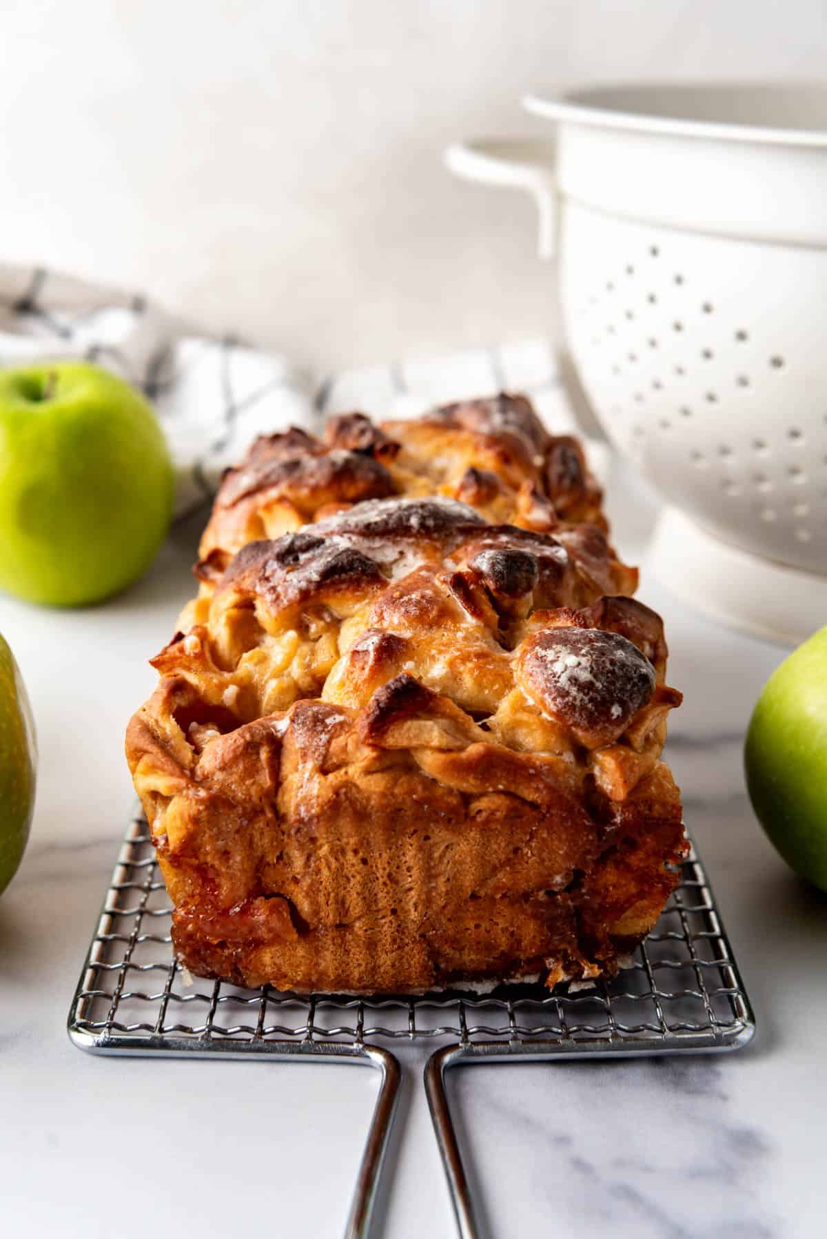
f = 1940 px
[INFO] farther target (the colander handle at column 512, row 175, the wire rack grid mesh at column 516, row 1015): the colander handle
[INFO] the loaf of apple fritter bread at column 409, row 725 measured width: 117 millimeters
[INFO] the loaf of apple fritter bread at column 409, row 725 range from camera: 426 millimeters
